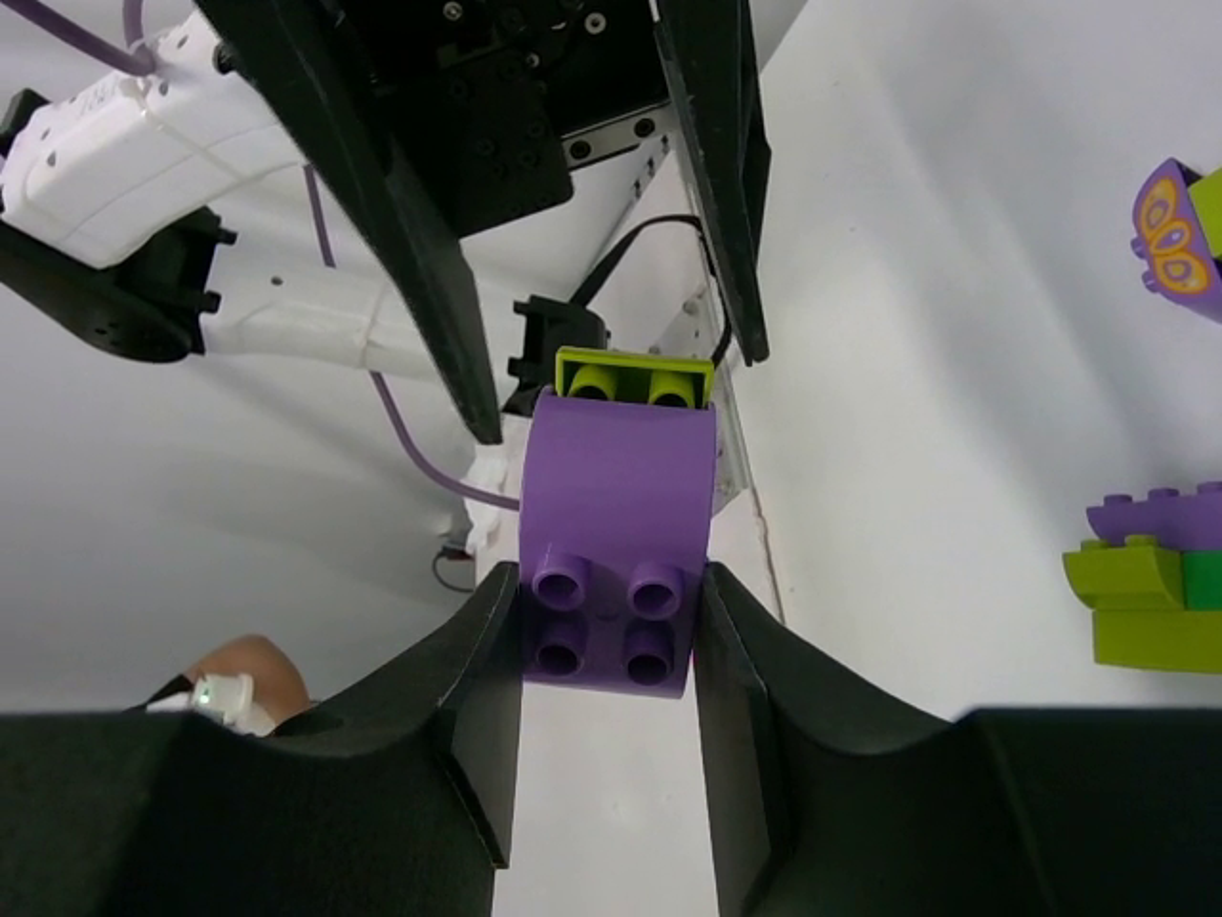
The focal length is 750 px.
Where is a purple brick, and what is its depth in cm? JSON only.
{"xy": [617, 476], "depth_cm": 12.4}
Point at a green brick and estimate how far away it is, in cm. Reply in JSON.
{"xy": [1135, 577], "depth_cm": 24.9}
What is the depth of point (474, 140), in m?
0.207
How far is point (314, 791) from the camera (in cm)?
4.6
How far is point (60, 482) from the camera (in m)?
1.139
